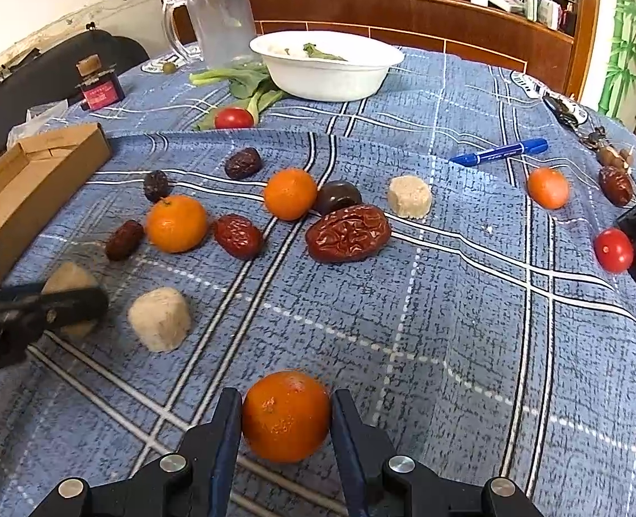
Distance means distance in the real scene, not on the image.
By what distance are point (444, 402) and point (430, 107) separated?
285 mm

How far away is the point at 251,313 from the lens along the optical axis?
16.5 centimetres

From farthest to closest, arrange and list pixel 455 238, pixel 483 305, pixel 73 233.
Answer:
pixel 73 233 → pixel 455 238 → pixel 483 305

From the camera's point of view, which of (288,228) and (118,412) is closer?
(118,412)

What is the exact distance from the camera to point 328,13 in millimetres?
769

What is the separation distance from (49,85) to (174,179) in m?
1.181

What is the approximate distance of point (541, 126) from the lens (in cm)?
29.2

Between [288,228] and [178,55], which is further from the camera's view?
[178,55]

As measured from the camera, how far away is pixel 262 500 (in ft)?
0.347

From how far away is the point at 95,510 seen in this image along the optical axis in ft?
0.155

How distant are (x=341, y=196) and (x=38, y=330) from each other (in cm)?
16.9

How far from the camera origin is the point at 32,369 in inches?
5.61

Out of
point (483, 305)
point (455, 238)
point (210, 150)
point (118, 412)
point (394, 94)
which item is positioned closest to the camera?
point (118, 412)

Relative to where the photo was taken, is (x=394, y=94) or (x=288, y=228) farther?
(x=394, y=94)

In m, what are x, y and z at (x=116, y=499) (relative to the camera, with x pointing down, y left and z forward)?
(0.052, 0.044, 0.052)

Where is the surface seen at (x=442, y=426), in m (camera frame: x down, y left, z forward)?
(0.066, -0.053, 0.123)

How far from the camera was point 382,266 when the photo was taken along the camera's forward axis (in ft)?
0.595

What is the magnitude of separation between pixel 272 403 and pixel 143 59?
1532 mm

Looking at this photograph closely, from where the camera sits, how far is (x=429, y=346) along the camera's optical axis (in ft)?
0.482

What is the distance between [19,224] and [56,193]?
0.046m

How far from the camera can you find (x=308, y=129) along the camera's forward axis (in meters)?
0.279

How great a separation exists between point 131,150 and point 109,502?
32.6 centimetres

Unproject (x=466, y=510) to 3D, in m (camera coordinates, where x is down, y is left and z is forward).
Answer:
(0.054, -0.036, 0.056)
